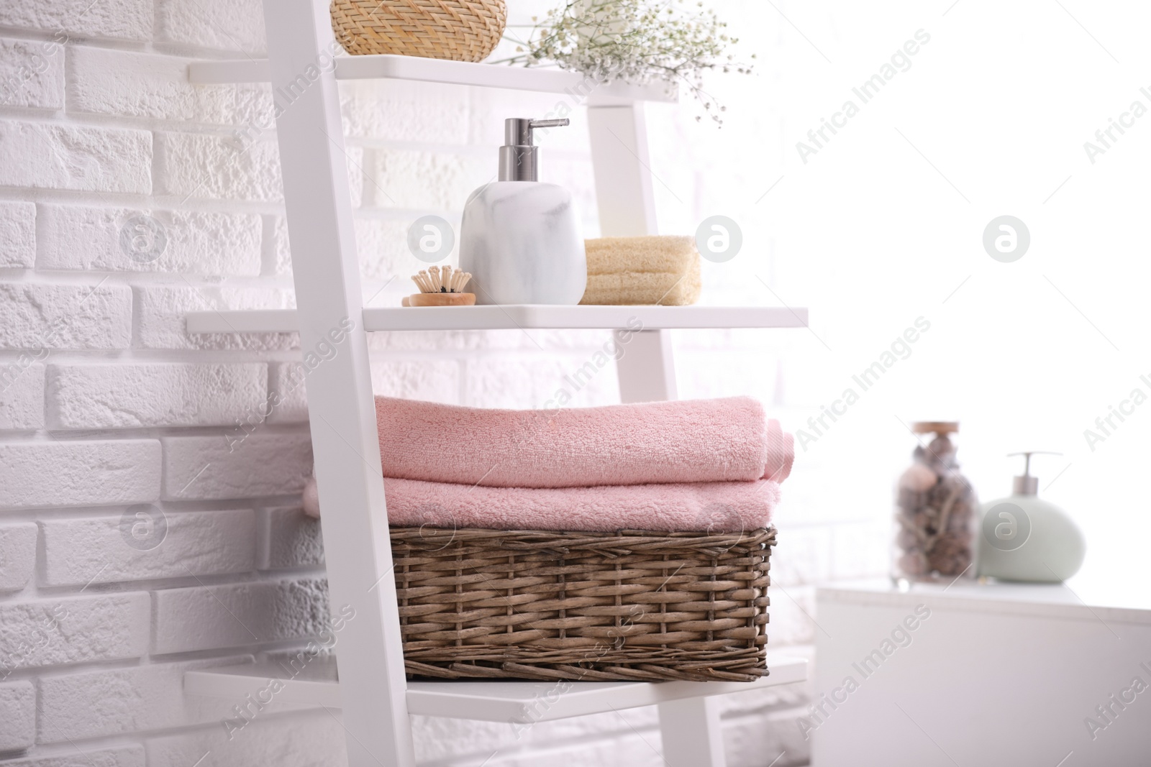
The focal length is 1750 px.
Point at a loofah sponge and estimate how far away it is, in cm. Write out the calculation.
Pixel: (642, 270)
Endpoints: (587, 270), (699, 270)
Span in the image = 699 − 587 = 112 px
Real span ≈ 10.3 cm
Depth = focal length × real span / span in the image = 1750 × 10.3 / 112 = 160.9 cm
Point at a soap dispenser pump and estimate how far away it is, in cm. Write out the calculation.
Pixel: (524, 230)
Endpoints: (515, 117), (529, 301)
Span in the image = √((529 − 515)² + (301 − 117)²) = 185 px
Real span ≈ 15.9 cm
Depth = focal length × real span / span in the image = 1750 × 15.9 / 185 = 150.4 cm
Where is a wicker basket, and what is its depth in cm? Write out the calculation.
Pixel: (581, 604)
Endpoints: (402, 600), (765, 607)
Span in the image = √((765 − 402)² + (607 − 600)²) = 363 px
Real span ≈ 31.2 cm
Depth = focal length × real span / span in the image = 1750 × 31.2 / 363 = 150.4 cm
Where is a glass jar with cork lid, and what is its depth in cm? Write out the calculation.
Pixel: (934, 511)
Endpoints: (931, 580), (937, 421)
Span in the image = √((937 − 931)² + (580 − 421)²) = 159 px
Real span ≈ 18.5 cm
Depth = focal length × real span / span in the image = 1750 × 18.5 / 159 = 203.6 cm
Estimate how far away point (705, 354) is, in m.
2.051
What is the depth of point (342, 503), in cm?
148.6
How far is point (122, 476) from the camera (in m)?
1.587
